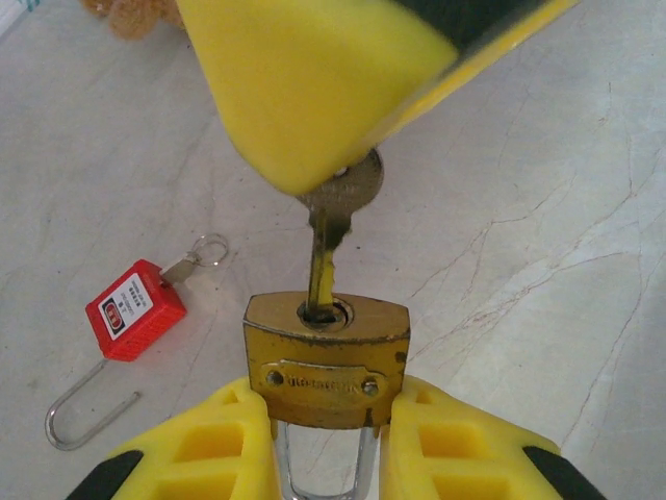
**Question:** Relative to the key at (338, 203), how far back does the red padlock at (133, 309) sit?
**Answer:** 0.158 m.

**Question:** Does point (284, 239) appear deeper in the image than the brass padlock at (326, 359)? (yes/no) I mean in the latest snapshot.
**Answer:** Yes.

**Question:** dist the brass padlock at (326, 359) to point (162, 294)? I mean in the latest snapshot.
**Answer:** 0.181 m.

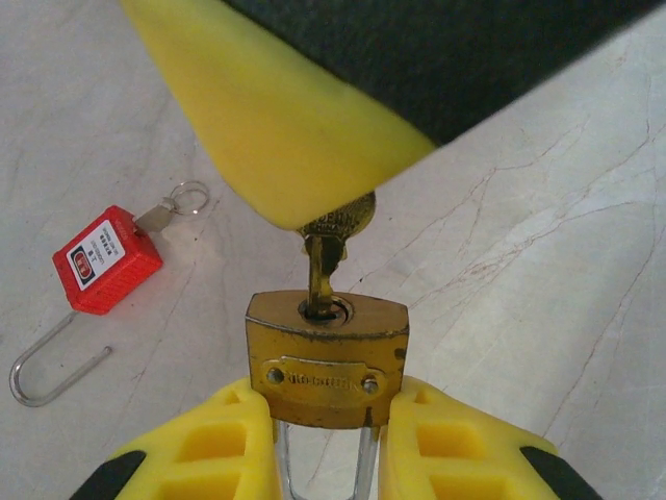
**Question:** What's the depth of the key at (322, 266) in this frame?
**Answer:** 0.070 m.

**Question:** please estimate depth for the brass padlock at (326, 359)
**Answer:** 0.072 m.

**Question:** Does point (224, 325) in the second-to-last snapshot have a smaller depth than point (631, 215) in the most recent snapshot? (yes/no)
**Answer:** No.

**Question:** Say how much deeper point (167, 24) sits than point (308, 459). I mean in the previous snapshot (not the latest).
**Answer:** 0.173 m.

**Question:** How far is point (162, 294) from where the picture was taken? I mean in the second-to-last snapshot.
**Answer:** 0.227 m.

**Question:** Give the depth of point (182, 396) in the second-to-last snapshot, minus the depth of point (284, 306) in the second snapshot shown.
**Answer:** 0.142 m.

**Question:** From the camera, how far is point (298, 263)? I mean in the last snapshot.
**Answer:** 0.199 m.

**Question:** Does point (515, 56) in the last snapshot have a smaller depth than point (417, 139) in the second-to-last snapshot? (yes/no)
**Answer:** Yes.

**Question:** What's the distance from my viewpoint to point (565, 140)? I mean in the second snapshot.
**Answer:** 0.184 m.

